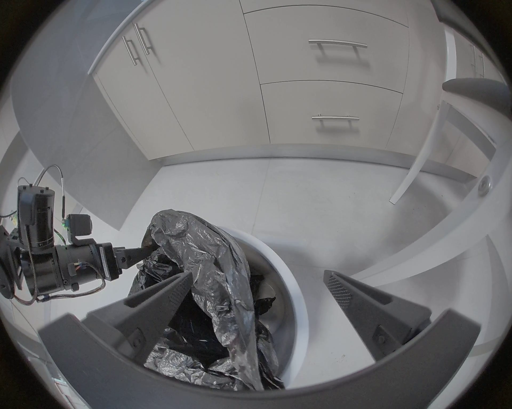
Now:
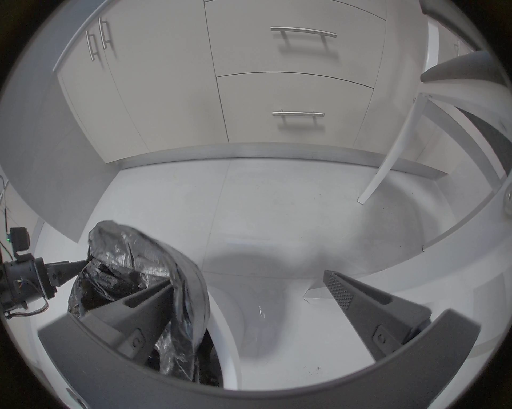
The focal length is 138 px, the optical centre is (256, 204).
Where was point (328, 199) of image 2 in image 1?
[362, 199]
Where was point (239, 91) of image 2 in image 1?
[281, 97]
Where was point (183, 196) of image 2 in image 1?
[227, 192]
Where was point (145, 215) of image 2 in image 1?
[190, 208]
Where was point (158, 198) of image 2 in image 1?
[202, 193]
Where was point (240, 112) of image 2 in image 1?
[281, 116]
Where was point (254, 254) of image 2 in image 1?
[294, 245]
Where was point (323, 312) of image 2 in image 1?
hidden
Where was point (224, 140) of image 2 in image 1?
[266, 142]
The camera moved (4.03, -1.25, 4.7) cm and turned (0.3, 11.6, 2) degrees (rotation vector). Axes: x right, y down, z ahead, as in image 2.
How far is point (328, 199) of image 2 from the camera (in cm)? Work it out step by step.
Match in image 1: (362, 199)
Lens distortion: too large to triangulate
Depth by eye: about 44.0 cm
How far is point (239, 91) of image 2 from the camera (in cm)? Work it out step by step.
Match in image 1: (281, 97)
Lens distortion: too large to triangulate
Depth by eye: about 32.0 cm
